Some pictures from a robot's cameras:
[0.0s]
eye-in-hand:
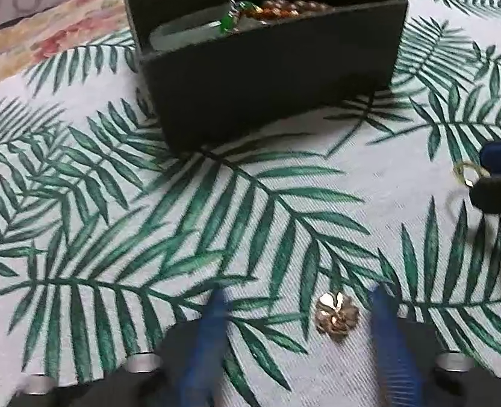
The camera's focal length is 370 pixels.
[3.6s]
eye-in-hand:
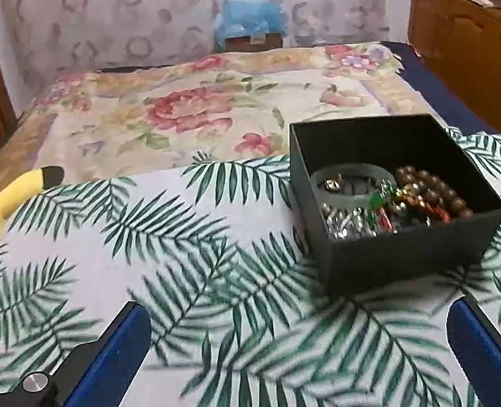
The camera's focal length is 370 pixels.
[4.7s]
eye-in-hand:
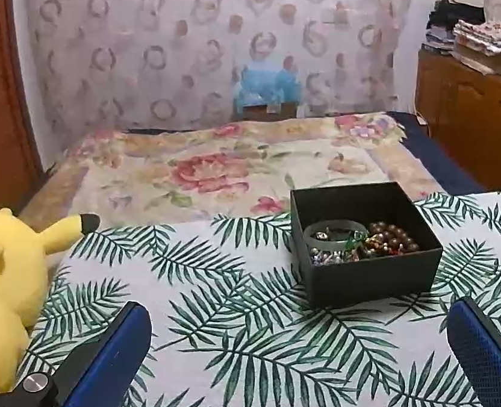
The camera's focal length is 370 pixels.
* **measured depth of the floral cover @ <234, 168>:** 1.237m
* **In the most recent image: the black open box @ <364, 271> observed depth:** 0.310m
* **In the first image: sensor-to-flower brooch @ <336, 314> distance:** 0.124m
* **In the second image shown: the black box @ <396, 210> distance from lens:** 0.259m
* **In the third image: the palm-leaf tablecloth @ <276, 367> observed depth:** 0.285m
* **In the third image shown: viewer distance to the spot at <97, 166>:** 1.254m
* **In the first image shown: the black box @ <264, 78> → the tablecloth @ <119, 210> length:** 0.087m
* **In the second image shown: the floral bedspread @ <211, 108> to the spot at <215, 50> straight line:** 0.980m
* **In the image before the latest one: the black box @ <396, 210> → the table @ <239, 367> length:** 0.157m
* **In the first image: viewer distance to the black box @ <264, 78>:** 0.157m
